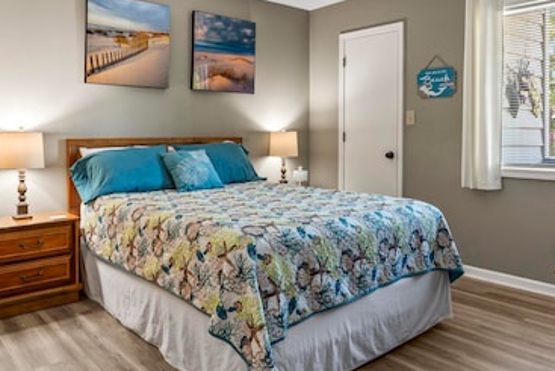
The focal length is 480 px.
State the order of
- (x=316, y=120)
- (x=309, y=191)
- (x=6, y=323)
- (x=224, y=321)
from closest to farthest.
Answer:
1. (x=224, y=321)
2. (x=6, y=323)
3. (x=309, y=191)
4. (x=316, y=120)

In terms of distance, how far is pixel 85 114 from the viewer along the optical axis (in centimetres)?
374

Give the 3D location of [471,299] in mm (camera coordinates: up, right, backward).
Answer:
(-807, 1380, -3550)

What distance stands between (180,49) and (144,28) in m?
0.41

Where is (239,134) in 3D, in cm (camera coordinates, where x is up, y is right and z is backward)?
(52, -39, -480)

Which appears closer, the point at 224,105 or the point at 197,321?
the point at 197,321

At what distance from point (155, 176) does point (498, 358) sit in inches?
97.4

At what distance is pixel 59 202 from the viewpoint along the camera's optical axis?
3.62 metres

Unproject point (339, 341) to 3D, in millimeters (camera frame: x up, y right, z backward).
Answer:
(-751, 296, -2379)

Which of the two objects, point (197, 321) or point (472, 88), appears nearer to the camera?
point (197, 321)

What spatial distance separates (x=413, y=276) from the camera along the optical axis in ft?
9.12

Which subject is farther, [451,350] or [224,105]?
[224,105]

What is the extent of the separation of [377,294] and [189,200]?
1290mm

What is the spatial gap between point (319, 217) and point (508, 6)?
98.9 inches

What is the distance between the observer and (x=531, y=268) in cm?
375

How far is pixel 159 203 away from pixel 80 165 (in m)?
0.97

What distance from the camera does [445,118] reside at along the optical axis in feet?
13.6

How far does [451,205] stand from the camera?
165 inches

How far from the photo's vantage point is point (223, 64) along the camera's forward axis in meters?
4.57

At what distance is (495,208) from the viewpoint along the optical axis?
392cm

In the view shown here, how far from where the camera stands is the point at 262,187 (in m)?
3.80

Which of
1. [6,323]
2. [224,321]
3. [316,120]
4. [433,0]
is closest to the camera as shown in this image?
[224,321]

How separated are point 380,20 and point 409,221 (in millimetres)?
2563
